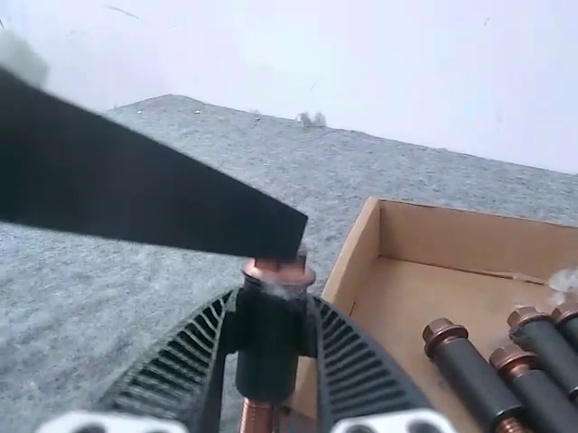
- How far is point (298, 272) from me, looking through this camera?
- It's 119 mm away.
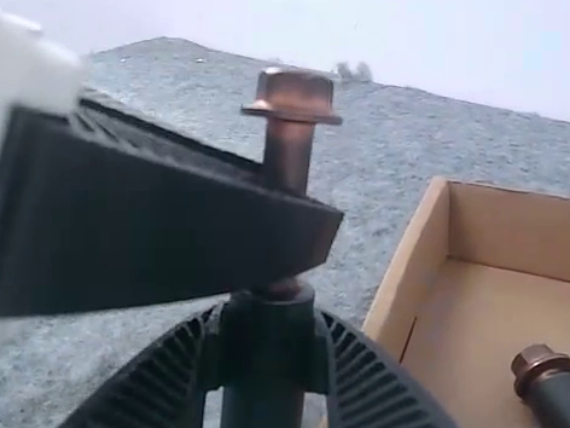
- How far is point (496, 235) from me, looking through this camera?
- It's 233 mm away.
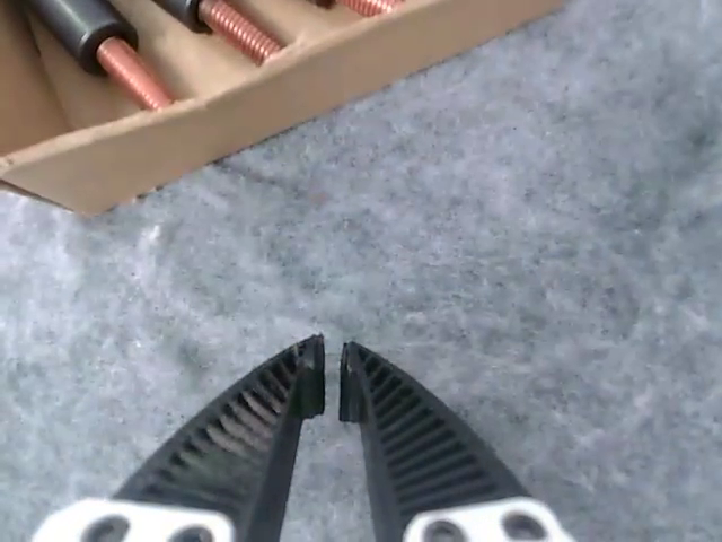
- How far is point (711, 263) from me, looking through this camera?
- It's 164 mm away.
